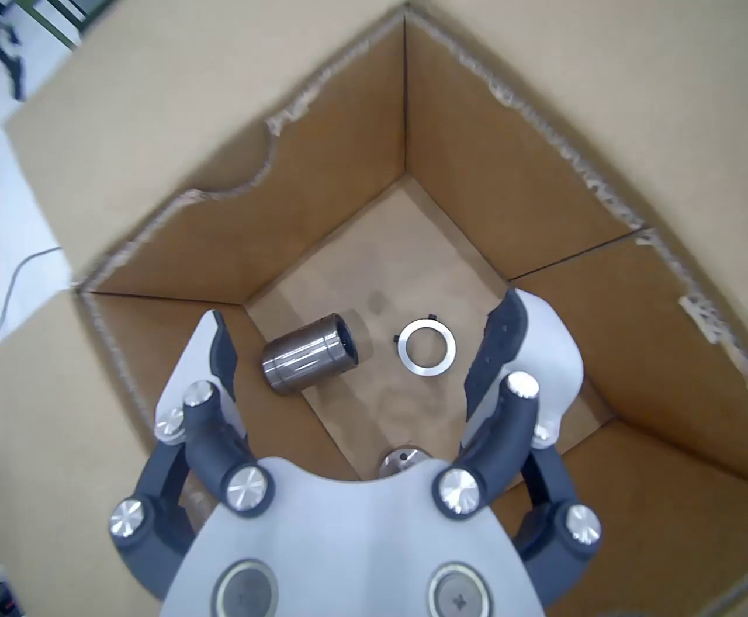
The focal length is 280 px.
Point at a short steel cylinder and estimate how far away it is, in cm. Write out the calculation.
Pixel: (310, 356)
Opposite edges: (296, 330), (318, 380)
Apparent size = √((318 - 296)² + (380 - 330)²) = 55 px
Actual size ≈ 4.5 cm
Depth = focal length · actual size / apparent size = 280 · 4.5 / 55 = 22.9 cm
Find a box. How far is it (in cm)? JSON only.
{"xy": [496, 145], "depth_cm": 14.9}
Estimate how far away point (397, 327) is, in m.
0.263
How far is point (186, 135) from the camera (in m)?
0.134
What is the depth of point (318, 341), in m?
0.223
